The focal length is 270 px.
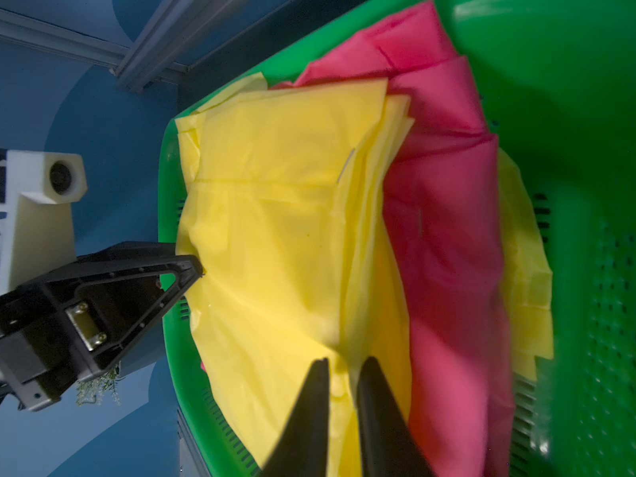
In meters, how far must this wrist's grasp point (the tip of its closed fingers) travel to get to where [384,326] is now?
0.027

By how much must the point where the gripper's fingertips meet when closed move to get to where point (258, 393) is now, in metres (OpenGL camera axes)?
(-0.037, -0.027, -0.048)

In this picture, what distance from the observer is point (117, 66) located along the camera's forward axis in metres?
0.476

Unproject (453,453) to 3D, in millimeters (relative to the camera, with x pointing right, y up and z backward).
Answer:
(50, -74, -98)

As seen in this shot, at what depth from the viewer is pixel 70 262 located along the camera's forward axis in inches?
6.77

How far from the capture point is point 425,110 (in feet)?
0.274

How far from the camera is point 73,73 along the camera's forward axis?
1.503 feet

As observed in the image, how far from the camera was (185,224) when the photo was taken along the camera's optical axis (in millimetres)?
183

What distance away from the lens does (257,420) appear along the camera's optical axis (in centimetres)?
15.0

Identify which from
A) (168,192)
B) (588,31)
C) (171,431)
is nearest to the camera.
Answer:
(588,31)

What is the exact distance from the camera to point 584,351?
0.375 ft

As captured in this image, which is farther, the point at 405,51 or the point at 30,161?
the point at 30,161

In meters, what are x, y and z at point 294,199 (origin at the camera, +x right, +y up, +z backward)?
(-0.009, 0.014, -0.105)

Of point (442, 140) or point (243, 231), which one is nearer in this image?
point (442, 140)

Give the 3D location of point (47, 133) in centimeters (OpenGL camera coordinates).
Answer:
(-43.9, 16.0, -45.6)

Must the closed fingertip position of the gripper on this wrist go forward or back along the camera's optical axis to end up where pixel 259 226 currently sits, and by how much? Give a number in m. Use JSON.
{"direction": "forward", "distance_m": 0.023}

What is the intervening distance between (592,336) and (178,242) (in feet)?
0.767

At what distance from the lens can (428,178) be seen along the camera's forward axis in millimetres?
88

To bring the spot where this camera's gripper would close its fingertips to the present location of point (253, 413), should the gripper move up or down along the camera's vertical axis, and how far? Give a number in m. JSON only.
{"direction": "down", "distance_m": 0.042}

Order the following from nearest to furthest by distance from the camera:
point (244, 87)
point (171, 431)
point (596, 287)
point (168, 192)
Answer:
point (596, 287) → point (244, 87) → point (168, 192) → point (171, 431)

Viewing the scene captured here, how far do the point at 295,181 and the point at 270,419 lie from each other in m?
0.111

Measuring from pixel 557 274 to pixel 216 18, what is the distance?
0.362 m

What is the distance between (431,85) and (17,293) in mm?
222

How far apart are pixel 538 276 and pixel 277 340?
0.120 meters

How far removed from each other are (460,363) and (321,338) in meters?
0.049

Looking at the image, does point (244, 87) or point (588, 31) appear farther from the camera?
point (244, 87)

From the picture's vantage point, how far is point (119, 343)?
0.171 meters
